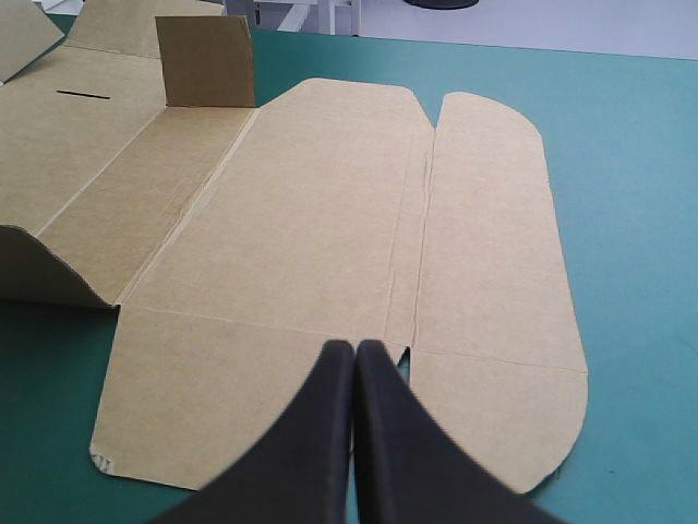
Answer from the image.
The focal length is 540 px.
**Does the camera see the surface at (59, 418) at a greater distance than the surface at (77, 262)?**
No.

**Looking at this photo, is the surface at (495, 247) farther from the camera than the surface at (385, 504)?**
Yes.

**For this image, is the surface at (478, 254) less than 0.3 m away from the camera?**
No.

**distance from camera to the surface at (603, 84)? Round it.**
About 0.61 m.

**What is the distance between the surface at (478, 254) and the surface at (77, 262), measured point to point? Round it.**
About 0.28 m.

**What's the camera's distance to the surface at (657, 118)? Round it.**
About 0.55 m.

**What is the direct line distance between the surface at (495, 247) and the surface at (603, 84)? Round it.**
About 0.33 m.

